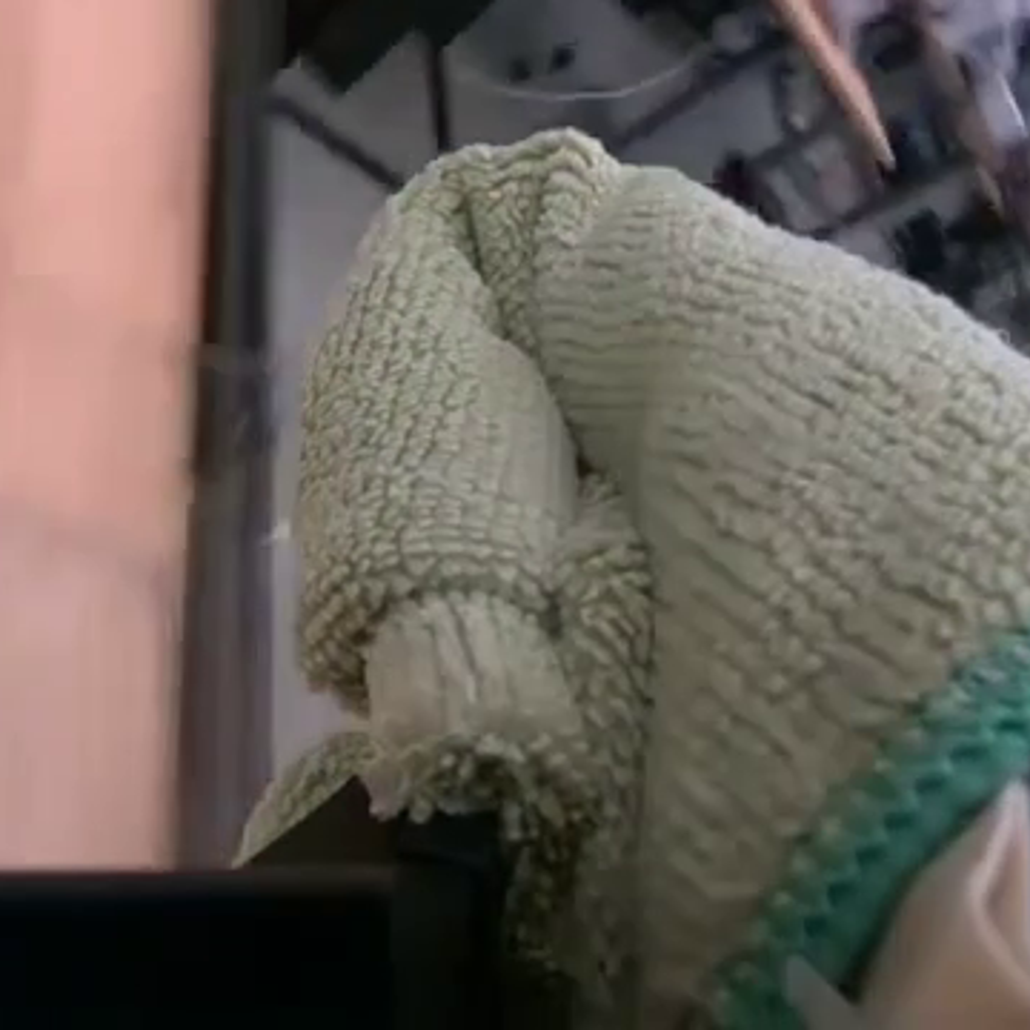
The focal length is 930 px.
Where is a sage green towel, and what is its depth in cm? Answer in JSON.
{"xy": [753, 562], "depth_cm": 6.9}
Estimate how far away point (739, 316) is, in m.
0.083
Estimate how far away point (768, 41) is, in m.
2.636
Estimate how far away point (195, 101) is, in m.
0.369
